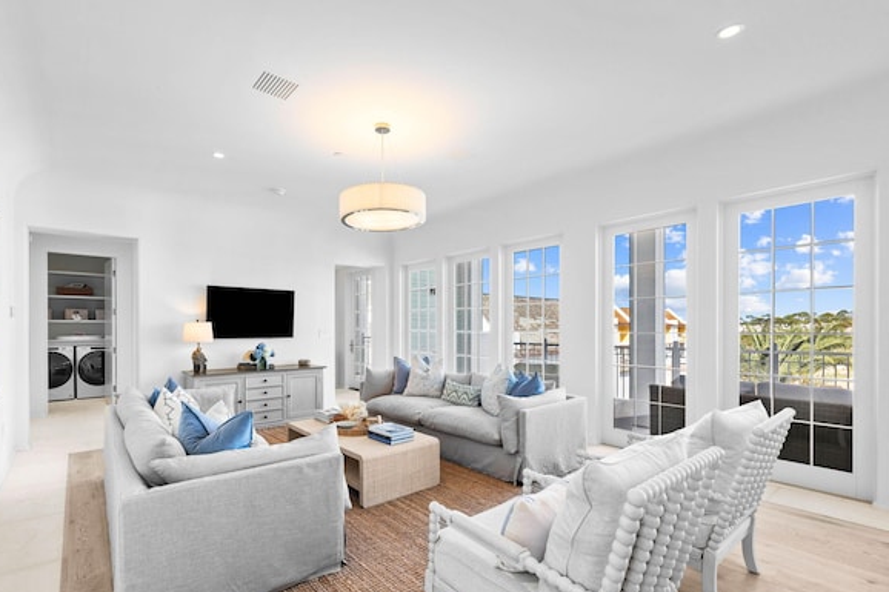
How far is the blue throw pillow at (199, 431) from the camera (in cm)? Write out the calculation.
Opposite edges: (212, 419), (187, 454)
Physical span ≈ 21.0 cm
Span in pixels = √((212 − 187)² + (454 − 419)²) = 43 px
Focal length ≈ 460 px
Distance = focal length × physical span ÷ span in pixels = 460 × 21.0 ÷ 43 = 224.7 cm
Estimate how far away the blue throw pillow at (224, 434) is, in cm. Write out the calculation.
Opposite edges: (188, 452), (252, 443)
Physical span ≈ 30.7 cm
Span in pixels = √((252 − 188)² + (452 − 443)²) = 65 px
Distance = focal length × physical span ÷ span in pixels = 460 × 30.7 ÷ 65 = 217.3 cm
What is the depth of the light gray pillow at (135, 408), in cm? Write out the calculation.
Opposite edges: (116, 414), (151, 406)
Physical span ≈ 22.4 cm
Span in pixels = √((151 − 116)² + (414 − 406)²) = 36 px
Distance = focal length × physical span ÷ span in pixels = 460 × 22.4 ÷ 36 = 286.2 cm
